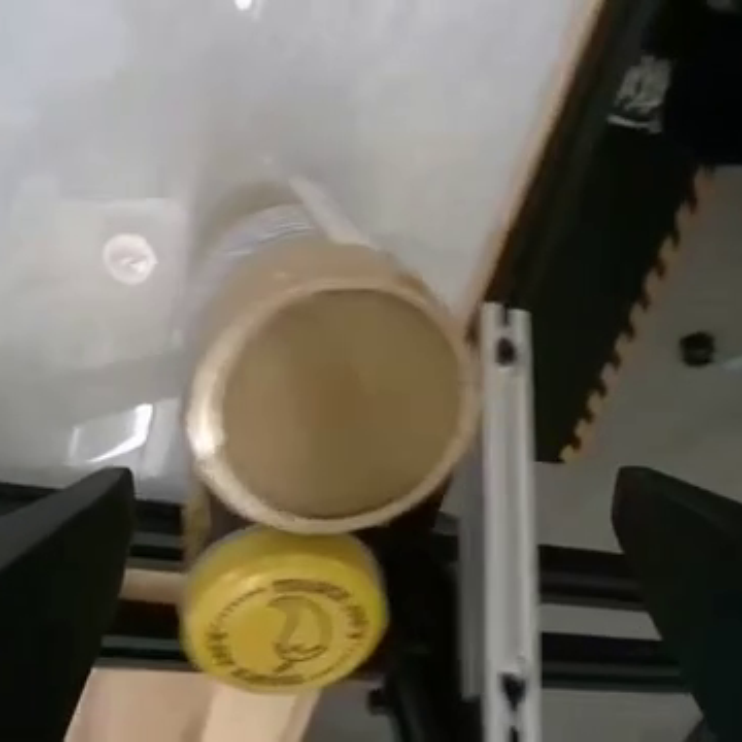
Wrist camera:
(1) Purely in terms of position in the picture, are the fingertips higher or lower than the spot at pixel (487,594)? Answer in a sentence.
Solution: In the picture, the fingertips appear higher than the spot at pixel (487,594).
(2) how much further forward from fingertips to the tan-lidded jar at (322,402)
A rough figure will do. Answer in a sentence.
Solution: The along-axis distance from the fingertips to the tan-lidded jar at (322,402) works out to 2 centimetres.
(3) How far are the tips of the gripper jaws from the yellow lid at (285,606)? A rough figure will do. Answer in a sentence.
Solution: The yellow lid at (285,606) lies roughly 6 centimetres from the fingertips.
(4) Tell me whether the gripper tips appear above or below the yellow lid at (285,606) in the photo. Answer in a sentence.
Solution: The gripper tips appear above the yellow lid at (285,606) in the photo.
